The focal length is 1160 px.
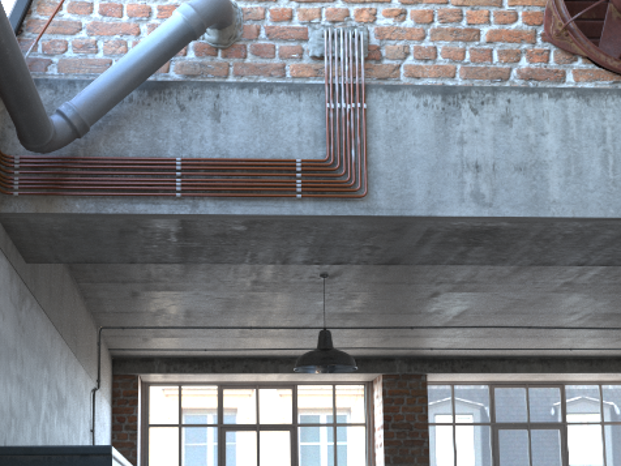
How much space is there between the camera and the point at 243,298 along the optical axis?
396 inches

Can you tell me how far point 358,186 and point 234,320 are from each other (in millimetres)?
5731

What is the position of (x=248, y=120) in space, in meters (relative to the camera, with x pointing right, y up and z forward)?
(-0.30, 0.54, 5.65)

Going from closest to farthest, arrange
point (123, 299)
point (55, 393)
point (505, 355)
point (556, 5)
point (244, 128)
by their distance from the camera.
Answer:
1. point (244, 128)
2. point (556, 5)
3. point (55, 393)
4. point (123, 299)
5. point (505, 355)

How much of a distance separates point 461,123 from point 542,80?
0.54 metres

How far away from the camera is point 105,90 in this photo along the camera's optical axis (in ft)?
17.6

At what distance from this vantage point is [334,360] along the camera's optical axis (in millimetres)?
8796

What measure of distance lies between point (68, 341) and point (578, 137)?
14.6 ft

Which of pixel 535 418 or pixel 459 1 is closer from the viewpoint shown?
pixel 459 1

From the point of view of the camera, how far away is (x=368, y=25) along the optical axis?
5954 millimetres

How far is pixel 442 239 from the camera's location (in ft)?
20.0

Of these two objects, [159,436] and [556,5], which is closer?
[556,5]

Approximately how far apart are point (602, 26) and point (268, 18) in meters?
1.84

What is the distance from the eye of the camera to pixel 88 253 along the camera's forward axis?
6.27 metres

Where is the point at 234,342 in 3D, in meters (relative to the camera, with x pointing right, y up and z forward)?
(-0.83, -1.19, 12.52)

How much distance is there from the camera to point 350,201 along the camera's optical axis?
561 cm

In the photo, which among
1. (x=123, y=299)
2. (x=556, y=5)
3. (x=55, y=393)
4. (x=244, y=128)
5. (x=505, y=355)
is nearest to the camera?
(x=244, y=128)

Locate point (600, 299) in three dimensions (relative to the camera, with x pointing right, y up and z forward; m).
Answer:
(2.59, -0.60, 10.41)

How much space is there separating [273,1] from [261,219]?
1135 millimetres

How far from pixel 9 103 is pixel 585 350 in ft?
33.0

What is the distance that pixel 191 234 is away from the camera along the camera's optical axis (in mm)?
5895

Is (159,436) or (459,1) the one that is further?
(159,436)

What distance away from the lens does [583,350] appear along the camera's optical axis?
44.4ft
